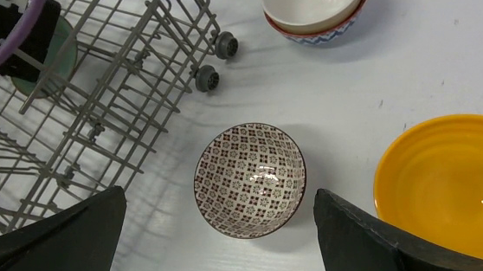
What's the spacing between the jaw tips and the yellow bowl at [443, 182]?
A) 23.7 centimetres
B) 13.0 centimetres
A) 23.7 centimetres

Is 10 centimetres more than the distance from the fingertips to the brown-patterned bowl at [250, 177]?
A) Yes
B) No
B) No

